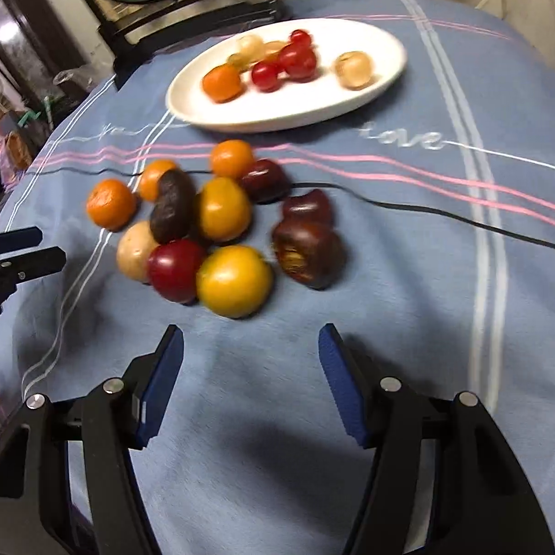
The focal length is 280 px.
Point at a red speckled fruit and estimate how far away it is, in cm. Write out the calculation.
Location: (176, 262)
Endpoints: (167, 298), (181, 239)
Size in pixels = sqrt((181 - 167)**2 + (298 - 239)**2) = 61 px
True size ~ 3.7 cm
Distance from the camera = focal length * true size / size in pixels = 280 * 3.7 / 61 = 17.0 cm
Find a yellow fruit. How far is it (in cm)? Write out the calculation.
Location: (234, 280)
Endpoints: (213, 311), (256, 250)
Size in pixels = sqrt((256 - 213)**2 + (311 - 250)**2) = 75 px
True size ~ 4.0 cm
Distance from the camera = focal length * true size / size in pixels = 280 * 4.0 / 75 = 14.9 cm
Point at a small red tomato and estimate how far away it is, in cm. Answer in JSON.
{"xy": [265, 74], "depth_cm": 23.2}
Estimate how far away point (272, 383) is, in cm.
13.9
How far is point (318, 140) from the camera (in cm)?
20.4
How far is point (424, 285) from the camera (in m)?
0.132
